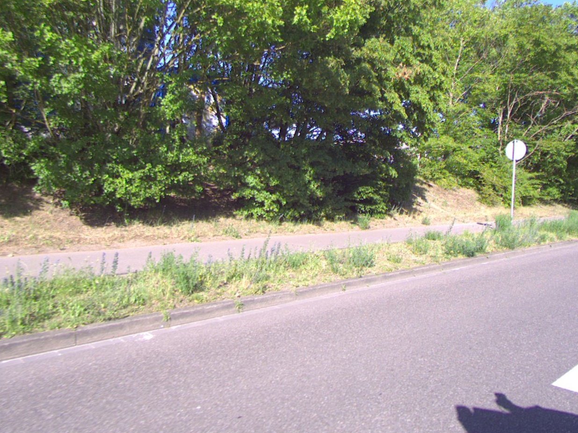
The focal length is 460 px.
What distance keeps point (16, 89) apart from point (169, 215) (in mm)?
4521

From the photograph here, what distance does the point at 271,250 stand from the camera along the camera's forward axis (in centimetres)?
893

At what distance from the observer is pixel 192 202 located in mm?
12965

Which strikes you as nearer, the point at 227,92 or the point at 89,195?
the point at 89,195

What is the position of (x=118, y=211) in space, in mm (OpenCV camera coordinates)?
(-4081, -111, 10835)

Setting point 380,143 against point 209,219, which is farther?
point 380,143

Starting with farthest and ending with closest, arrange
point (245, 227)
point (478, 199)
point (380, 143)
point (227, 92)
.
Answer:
point (478, 199)
point (380, 143)
point (245, 227)
point (227, 92)

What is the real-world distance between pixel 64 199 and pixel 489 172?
2190cm

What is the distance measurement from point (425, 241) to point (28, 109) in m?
9.81

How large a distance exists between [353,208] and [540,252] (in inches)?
241

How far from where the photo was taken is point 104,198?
9.94m

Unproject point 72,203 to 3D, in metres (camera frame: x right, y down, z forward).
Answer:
(-5.01, -0.28, 10.39)

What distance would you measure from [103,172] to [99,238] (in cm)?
140

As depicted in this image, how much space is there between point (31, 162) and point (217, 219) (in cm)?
435

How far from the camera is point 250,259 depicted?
815 cm

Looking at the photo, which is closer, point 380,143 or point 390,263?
point 390,263

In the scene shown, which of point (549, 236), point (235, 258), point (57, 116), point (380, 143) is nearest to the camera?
point (235, 258)

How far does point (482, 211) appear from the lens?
864 inches

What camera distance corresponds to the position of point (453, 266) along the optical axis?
31.3 feet

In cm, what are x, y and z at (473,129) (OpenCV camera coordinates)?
(1085, -498, 2810)

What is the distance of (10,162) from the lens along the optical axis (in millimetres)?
10689

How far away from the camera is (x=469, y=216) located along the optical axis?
66.1ft

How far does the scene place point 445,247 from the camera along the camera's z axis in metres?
11.1
